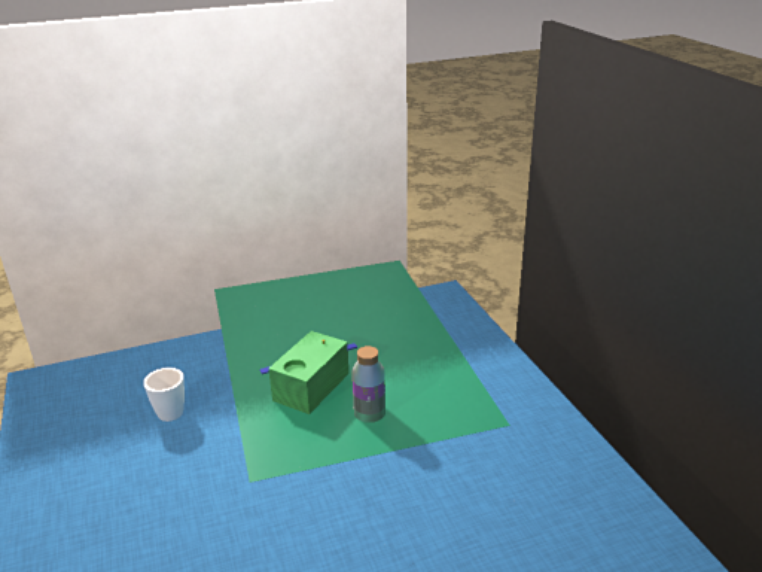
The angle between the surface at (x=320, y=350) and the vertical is 90 degrees.
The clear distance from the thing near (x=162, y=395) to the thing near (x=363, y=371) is 25 centimetres.
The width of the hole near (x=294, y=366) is 3 centimetres.
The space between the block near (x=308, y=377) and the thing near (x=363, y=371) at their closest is 5 centimetres.
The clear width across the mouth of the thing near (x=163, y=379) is 5 centimetres.
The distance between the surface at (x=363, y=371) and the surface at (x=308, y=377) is 9 centimetres.
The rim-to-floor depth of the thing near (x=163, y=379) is 5 centimetres.
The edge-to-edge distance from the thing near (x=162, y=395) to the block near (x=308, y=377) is 13 centimetres.
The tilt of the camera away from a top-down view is 60 degrees.
